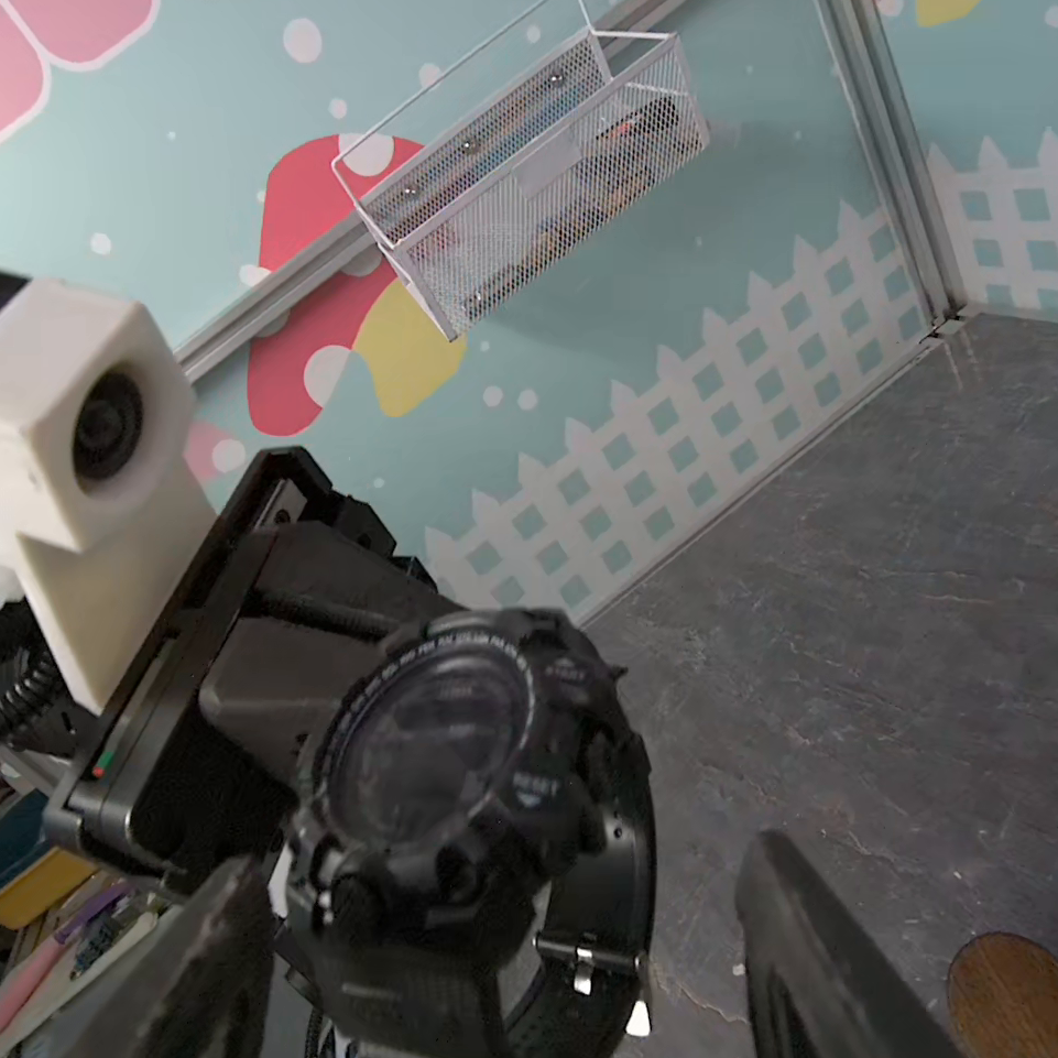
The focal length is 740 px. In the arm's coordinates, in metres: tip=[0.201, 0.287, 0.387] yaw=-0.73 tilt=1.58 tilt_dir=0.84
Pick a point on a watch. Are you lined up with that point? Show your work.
Watch: at (456, 759)
Spot straight below the gripper: (497, 917)
Error right in the picture ≈ -0.003 m
Error up in the picture ≈ 0.020 m
Picture right, in the arm's axes = (cos(yaw), sin(yaw)) = (cos(-0.73), sin(-0.73)) = (0.745, -0.667)
Picture up, in the arm's axes = (-sin(yaw), cos(yaw)) = (0.667, 0.745)
Move = error right × picture right + error up × picture up = -0.003 × (0.745, -0.667) + 0.020 × (0.667, 0.745) = (0.011, 0.017) m
New position = tip + move = (0.201, 0.287) + (0.011, 0.017) = (0.212, 0.304) m
Length of the move = √(0.011² + 0.017²) = 0.02025 m
Lined up (within 0.02 m)? 0.02025 ≥ 0.02, so no
